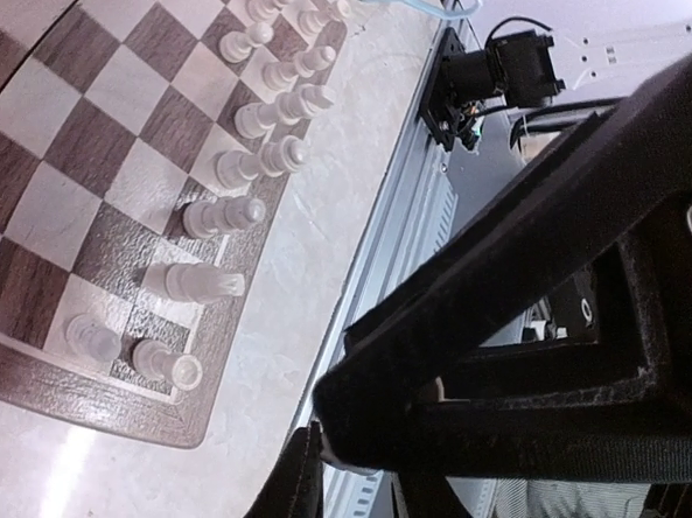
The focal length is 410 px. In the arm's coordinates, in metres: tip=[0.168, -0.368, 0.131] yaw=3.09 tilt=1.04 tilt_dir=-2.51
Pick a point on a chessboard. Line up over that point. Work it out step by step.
Chessboard: at (107, 92)
Going straight down, the gripper lands at: (162, 380)
Offset right in the picture ≈ -0.032 m
Offset up in the picture ≈ 0.116 m
Picture right, in the arm's axes = (cos(yaw), sin(yaw)) = (cos(3.09), sin(3.09)) = (-0.999, 0.052)
Picture up, in the arm's axes = (-sin(yaw), cos(yaw)) = (-0.052, -0.999)
Move = offset right × picture right + offset up × picture up = -0.032 × (-0.999, 0.052) + 0.116 × (-0.052, -0.999) = (0.026, -0.118) m
New position = tip + move = (0.168, -0.368) + (0.026, -0.118) = (0.194, -0.486) m
Length of the move = √(0.026² + (-0.118)²) = 0.121 m
Lined up before moving (within 0.02 m)? 0.121 ≥ 0.02, so no
